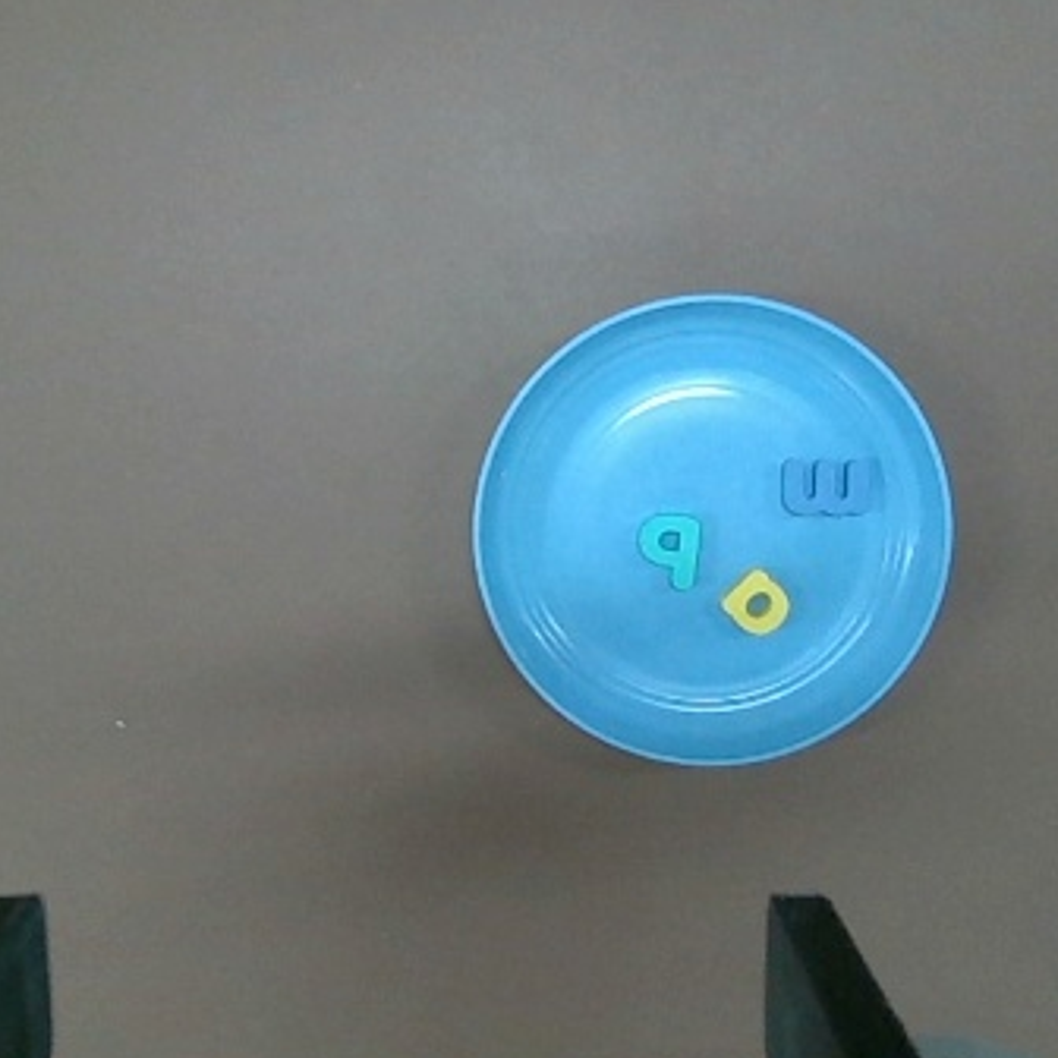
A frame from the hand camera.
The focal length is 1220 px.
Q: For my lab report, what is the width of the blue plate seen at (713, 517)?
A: about 19.8 centimetres
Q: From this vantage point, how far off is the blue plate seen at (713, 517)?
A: about 52.6 centimetres
